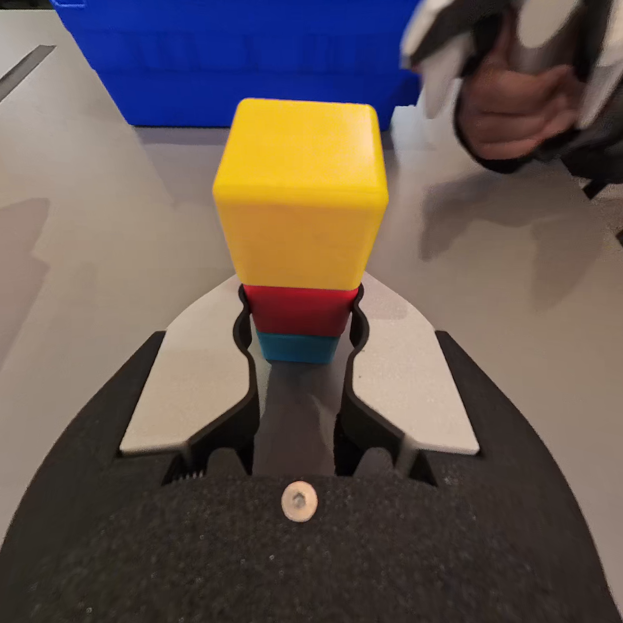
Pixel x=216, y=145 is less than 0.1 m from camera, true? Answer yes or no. no
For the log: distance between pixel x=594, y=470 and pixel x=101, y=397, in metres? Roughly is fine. 0.22 m
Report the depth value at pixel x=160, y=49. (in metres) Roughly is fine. 0.22 m
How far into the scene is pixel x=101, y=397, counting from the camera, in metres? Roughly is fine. 0.07 m
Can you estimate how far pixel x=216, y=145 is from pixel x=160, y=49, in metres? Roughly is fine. 0.08 m
